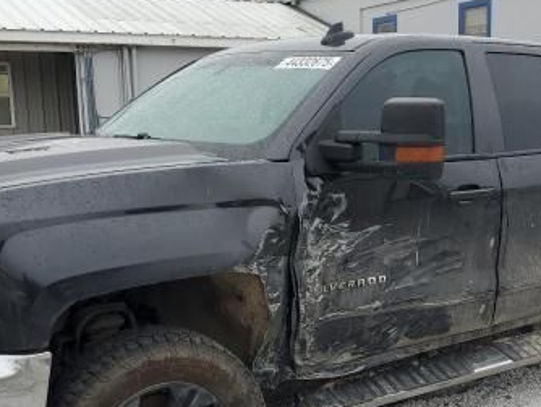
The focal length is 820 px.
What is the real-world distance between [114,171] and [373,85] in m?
1.31

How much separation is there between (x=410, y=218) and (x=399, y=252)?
6.0 inches

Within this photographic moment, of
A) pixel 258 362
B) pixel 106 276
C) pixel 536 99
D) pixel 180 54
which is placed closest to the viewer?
pixel 106 276

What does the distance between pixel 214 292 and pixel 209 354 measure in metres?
0.36

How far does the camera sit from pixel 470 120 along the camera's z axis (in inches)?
155

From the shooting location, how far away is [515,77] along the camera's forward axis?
13.9 feet

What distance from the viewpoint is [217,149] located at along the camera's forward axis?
3.42m

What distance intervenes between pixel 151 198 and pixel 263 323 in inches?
27.6

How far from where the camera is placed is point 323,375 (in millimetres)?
3409

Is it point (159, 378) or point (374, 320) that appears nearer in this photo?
point (159, 378)

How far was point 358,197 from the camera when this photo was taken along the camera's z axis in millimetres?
3329

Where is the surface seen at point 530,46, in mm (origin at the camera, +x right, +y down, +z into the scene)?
(1388, -835, 4419)

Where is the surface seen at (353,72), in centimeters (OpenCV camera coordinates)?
(36, -56, 356)

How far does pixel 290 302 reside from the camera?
3.20m

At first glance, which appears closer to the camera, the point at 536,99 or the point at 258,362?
the point at 258,362

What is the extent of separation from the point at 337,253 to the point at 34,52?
1408cm

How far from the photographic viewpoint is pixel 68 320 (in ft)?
9.76

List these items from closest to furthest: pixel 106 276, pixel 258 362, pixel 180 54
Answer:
1. pixel 106 276
2. pixel 258 362
3. pixel 180 54

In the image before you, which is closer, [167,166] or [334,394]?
[167,166]

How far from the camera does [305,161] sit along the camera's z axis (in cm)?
326

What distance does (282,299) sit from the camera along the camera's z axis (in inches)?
125

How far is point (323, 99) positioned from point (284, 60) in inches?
22.4

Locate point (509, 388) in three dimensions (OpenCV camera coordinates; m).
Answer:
(1.35, 1.04, 4.55)
